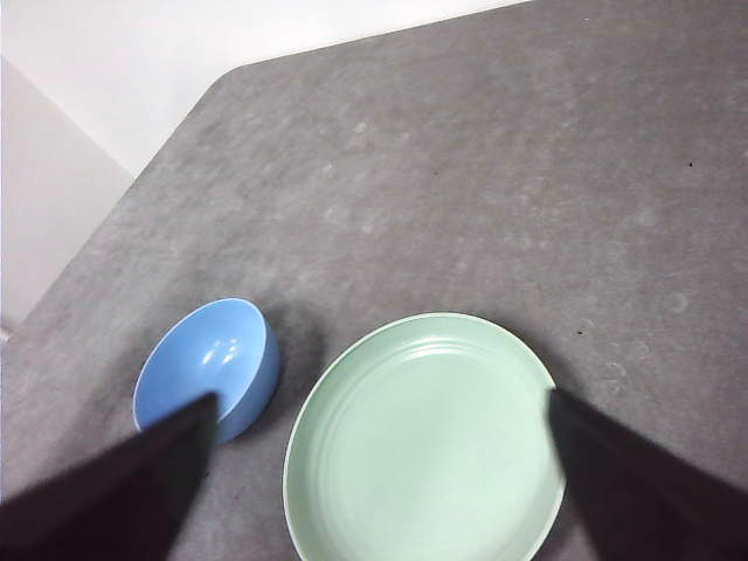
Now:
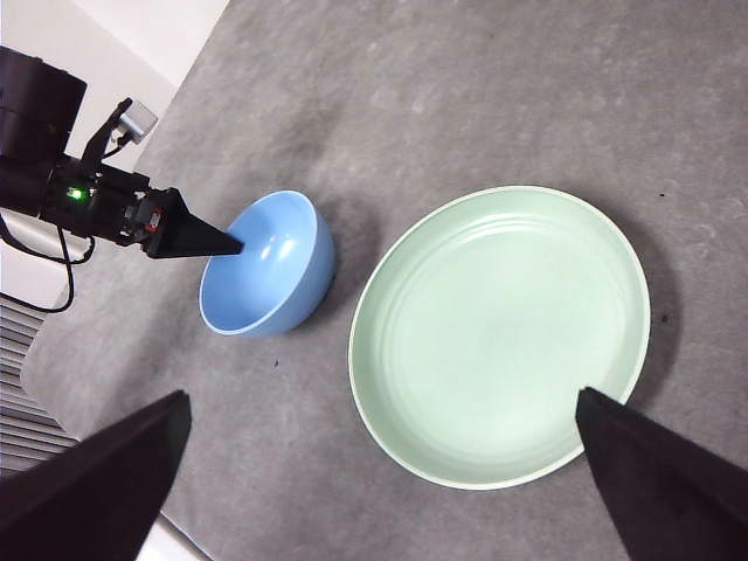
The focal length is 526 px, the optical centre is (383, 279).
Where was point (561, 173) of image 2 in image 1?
[493, 303]
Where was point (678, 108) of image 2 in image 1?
[592, 255]
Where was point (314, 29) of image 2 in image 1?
[275, 144]
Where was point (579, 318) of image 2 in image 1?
[507, 444]
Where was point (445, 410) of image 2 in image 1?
[378, 534]
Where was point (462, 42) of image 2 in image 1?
[409, 175]
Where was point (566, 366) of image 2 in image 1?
[495, 492]
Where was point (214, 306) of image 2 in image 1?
[147, 411]
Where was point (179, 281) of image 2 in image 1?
[111, 377]
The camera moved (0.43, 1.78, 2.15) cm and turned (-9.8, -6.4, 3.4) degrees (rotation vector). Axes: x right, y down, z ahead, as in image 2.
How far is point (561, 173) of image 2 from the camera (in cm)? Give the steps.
Match in image 1: (493, 303)
Lens distortion: small
Without the rotation = (493, 303) rotated by (9.8, 6.4, -3.4) degrees = (556, 203)
Disparity in y = 203 - 173 = 30 px
Pixels from centre = 203 - 279 = -76 px
Depth = (focal length × move down - pixels from centre × move ahead) / disparity = (526 × 1.78 - (-76) × 2.15) / 30 = (936.28 - (-163.4)) / 30 = 1099.68 / 30 = 36.7 cm
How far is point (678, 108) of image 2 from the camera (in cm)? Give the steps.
Match in image 1: (592, 255)
Lens distortion: small
Without the rotation = (592, 255) rotated by (9.8, 6.4, -3.4) degrees = (665, 144)
Disparity in y = 144 - 108 = 36 px
Pixels from centre = 144 - 279 = -135 px
Depth = (focal length × move down - pixels from centre × move ahead) / disparity = (526 × 1.78 - (-135) × 2.15) / 36 = (936.28 - (-290.25)) / 36 = 1226.53 / 36 = 34.1 cm
